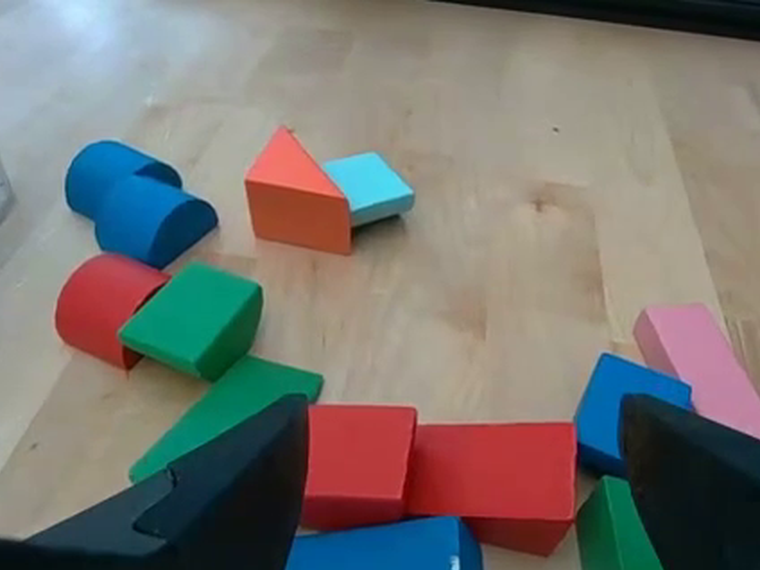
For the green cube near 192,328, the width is 3.5cm.
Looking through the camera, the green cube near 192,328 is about 18.2cm away.
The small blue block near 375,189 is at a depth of 23.9cm.
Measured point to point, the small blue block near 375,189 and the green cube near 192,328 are 9.7cm apart.
